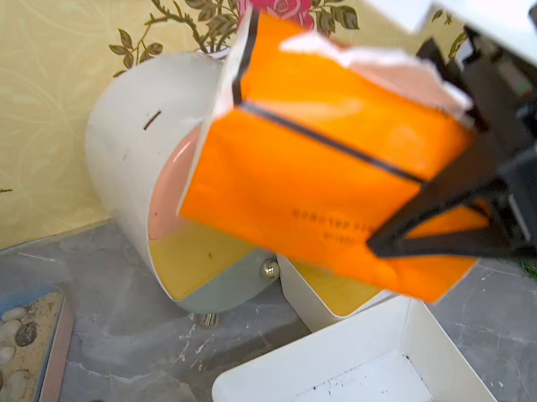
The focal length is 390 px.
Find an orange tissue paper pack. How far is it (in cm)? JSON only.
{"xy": [318, 150], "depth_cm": 17.0}
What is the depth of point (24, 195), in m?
0.57
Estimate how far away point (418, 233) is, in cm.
19.7
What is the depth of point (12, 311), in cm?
46.4
